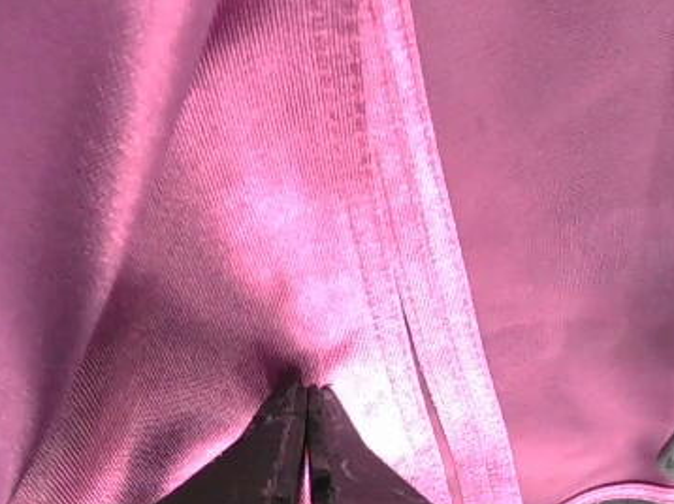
Input: sideways move needed to align with the cloth at (x=106, y=143) in centimeters? Answer in a sentence.
Output: I'd say 2.7cm to the left.
Input: depth from camera for the cloth at (x=106, y=143)
In centimeters, please. Answer in a sentence.
Output: The camera is 10.1cm from the cloth at (x=106, y=143).
